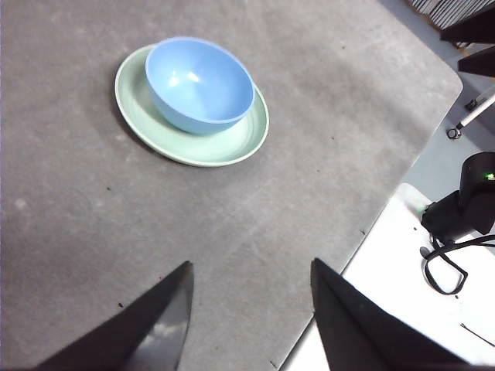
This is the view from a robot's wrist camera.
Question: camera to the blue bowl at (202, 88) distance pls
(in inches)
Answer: 19.3 in

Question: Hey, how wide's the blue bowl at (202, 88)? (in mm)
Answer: 133 mm

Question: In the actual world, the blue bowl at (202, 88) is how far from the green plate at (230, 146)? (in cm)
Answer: 9.7 cm

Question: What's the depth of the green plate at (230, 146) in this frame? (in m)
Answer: 0.465 m

